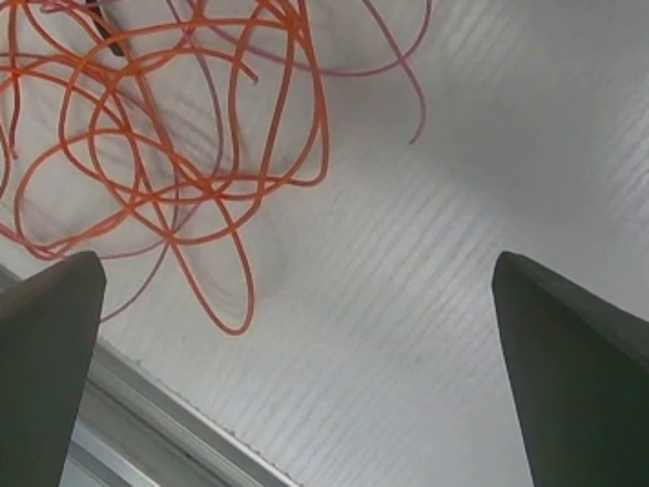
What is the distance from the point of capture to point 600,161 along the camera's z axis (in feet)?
0.66

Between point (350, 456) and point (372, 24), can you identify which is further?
point (350, 456)

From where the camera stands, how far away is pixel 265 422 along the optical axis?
26.4cm

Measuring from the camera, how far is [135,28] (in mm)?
230

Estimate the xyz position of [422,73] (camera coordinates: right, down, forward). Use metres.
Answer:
(0.029, -0.050, 0.209)

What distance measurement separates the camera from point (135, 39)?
23.1cm

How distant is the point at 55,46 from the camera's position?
0.786 feet

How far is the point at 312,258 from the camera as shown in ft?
0.78

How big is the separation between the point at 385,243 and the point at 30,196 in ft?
0.45

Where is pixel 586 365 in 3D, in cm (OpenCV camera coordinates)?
(3.8, 1.8, 10.6)

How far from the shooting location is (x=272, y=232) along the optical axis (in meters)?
0.24

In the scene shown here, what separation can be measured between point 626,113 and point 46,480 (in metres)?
0.17

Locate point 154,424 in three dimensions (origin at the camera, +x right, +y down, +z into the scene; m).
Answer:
(-0.067, 0.071, 0.282)

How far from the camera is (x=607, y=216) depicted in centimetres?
20.7

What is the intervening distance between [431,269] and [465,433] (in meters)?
0.06

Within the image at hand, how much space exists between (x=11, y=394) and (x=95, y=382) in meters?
0.19

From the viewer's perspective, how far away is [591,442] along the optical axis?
105 millimetres

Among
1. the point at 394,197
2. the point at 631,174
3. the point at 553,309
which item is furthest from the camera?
the point at 394,197

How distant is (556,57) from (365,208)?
72 millimetres

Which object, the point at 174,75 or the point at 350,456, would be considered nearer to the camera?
the point at 174,75

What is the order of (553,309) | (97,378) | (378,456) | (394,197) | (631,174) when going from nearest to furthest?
(553,309)
(631,174)
(394,197)
(378,456)
(97,378)

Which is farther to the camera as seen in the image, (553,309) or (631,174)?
(631,174)

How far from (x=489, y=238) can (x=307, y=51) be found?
80mm
